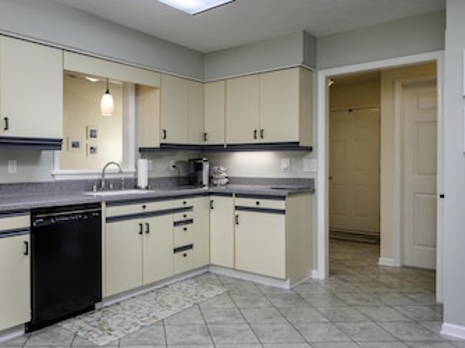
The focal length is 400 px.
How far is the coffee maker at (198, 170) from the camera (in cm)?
478.5
